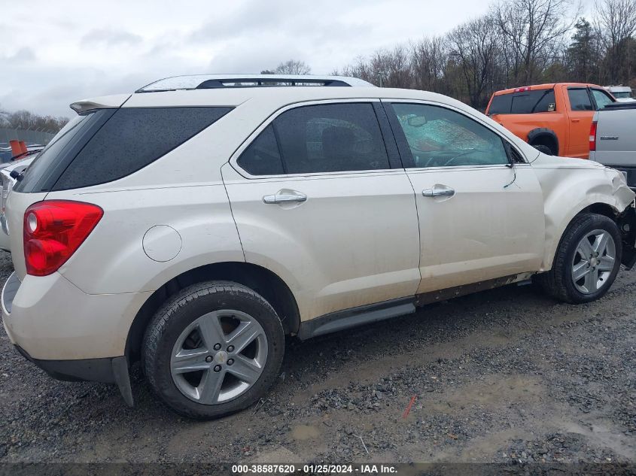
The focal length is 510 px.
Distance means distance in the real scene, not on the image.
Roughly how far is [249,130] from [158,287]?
3.40ft

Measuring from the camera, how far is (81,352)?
2543 millimetres

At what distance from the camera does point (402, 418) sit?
9.21 feet

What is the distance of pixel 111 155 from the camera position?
265 cm

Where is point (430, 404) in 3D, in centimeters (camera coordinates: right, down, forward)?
(65, 96, 294)

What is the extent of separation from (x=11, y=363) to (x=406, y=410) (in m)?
2.86

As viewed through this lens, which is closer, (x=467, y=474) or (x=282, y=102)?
(x=467, y=474)

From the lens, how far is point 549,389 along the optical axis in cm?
302

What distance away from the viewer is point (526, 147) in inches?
155

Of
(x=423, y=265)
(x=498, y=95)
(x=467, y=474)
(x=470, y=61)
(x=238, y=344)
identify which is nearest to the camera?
(x=467, y=474)

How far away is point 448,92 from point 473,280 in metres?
31.5

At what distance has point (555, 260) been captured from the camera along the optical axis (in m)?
4.07

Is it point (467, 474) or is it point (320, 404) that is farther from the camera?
point (320, 404)

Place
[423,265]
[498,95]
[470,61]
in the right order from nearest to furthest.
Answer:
[423,265], [498,95], [470,61]

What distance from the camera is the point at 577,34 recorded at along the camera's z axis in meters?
30.5

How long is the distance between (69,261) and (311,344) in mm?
1919

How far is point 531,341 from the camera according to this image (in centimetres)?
368

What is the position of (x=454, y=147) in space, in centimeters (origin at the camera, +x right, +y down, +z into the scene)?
(99, -66, 365)

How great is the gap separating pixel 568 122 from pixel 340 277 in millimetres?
8549

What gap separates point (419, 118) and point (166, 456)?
265 cm

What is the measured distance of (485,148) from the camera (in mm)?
3758

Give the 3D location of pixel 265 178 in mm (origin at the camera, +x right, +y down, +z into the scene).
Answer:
(-302, -341, 2904)

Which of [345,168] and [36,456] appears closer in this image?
[36,456]
